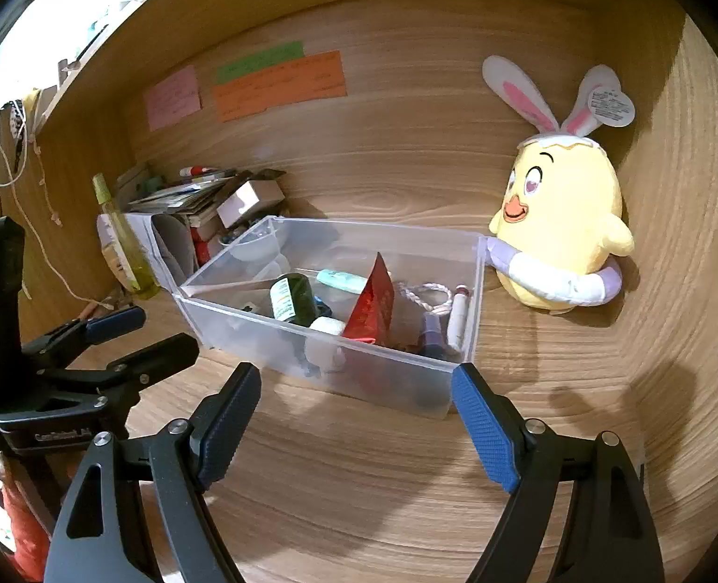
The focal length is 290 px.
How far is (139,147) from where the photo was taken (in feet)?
1.34

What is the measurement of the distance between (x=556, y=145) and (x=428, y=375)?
228 millimetres

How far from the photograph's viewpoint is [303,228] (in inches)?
13.15

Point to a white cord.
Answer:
[430, 296]

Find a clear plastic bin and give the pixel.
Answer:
(247, 310)

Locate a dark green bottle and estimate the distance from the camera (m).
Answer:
(292, 298), 0.253 m

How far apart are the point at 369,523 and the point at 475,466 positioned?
0.08 metres

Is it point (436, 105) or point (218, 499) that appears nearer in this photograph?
point (218, 499)

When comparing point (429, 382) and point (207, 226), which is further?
point (207, 226)

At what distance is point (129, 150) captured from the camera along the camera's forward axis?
1.325ft

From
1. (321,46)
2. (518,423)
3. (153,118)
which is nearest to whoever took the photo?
(518,423)

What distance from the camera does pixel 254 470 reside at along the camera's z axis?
6.94 inches

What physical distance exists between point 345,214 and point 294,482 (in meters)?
0.35

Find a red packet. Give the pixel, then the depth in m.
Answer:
(374, 308), 0.221 m

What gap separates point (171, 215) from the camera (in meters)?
0.33

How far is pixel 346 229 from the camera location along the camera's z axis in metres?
0.31

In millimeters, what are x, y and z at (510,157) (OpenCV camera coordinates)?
(188, -166, 295)

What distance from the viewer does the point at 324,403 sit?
0.22 metres

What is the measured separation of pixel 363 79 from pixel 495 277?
0.957 feet

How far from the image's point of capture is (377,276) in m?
0.26

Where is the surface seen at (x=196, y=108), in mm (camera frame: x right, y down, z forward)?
(-262, -298, 345)

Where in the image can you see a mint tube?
(343, 280)
